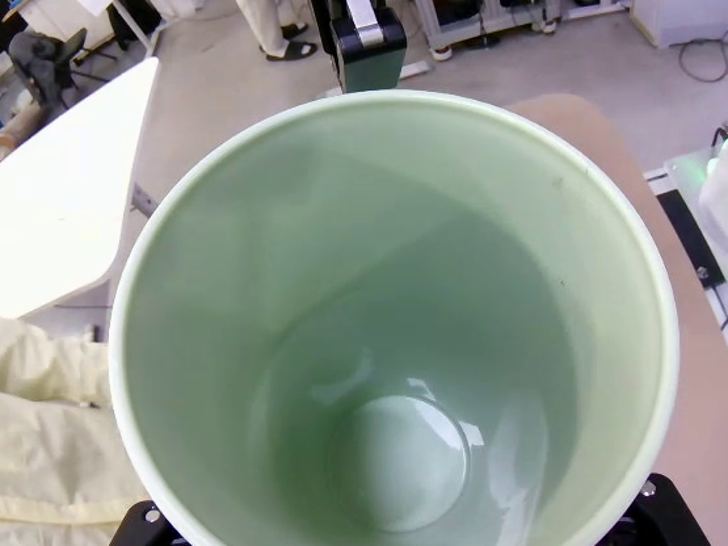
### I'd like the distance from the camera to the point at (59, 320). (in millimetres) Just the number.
1972

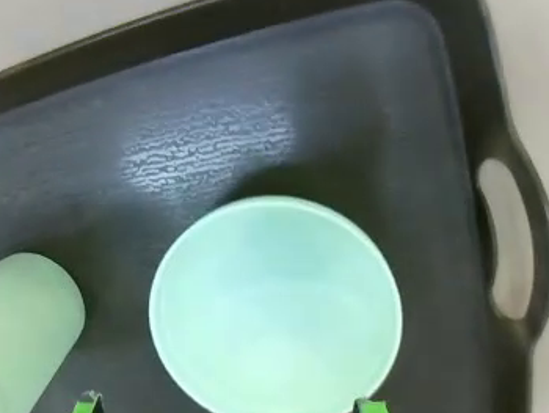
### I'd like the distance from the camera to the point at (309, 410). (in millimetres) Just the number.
263

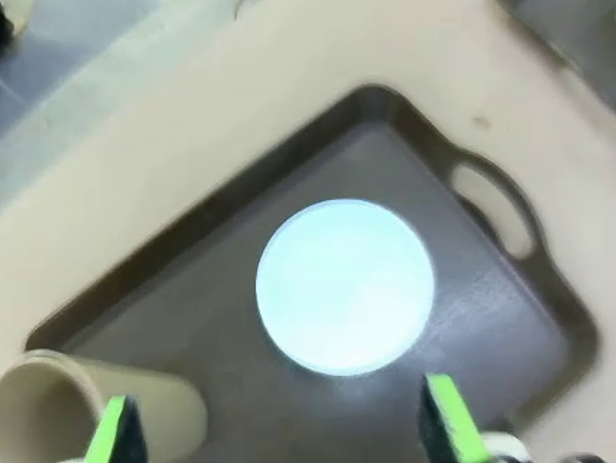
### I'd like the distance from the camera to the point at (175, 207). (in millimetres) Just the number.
424

